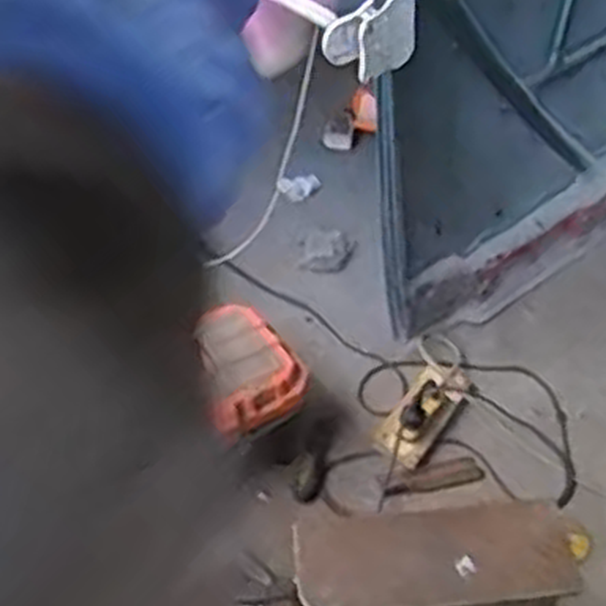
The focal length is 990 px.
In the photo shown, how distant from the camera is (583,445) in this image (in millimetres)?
1651

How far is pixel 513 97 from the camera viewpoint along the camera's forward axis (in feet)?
5.195

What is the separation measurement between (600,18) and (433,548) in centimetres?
104.0

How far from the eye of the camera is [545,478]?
1.585 metres

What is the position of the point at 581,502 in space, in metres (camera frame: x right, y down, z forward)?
(0.445, 0.315, 1.580)

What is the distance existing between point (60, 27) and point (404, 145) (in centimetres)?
129.5

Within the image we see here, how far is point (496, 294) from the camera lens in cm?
183.0

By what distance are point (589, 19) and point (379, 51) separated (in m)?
0.587

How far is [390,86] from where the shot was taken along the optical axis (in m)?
1.399

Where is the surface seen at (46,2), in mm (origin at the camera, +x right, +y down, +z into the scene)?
(-54, -64, 209)

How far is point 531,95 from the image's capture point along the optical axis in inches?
63.62

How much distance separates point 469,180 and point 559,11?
32.5cm

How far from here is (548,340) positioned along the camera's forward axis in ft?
5.810

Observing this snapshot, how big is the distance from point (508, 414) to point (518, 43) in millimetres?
607

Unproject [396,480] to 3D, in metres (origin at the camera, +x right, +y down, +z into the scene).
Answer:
(0.149, 0.273, 1.566)

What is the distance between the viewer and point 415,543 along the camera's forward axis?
119.3 cm

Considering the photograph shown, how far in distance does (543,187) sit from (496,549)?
32.91 inches

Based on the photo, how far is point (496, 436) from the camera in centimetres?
162.4
